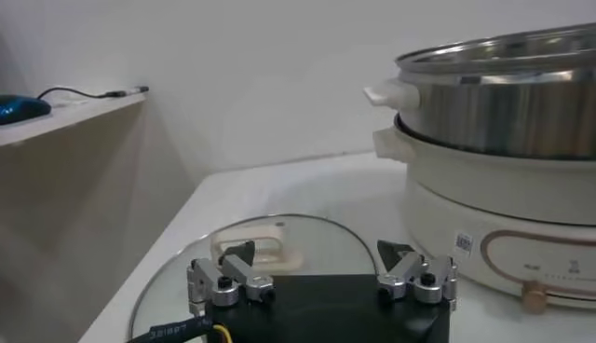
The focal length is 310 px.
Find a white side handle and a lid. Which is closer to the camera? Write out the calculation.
White side handle: at (394, 94), depth ≈ 30.1 cm
Lid: at (315, 244), depth ≈ 41.3 cm
Compare the depths: 30.1 < 41.3
Answer: white side handle
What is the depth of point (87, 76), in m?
0.67
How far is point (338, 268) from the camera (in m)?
0.36
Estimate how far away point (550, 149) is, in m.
0.22
